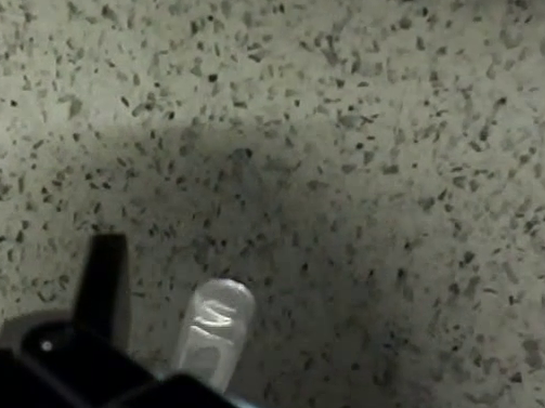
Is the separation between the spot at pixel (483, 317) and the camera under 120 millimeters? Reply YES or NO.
NO
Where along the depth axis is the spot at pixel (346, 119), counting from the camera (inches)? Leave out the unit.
10.0
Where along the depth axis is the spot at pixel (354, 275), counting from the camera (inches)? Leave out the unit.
10.1
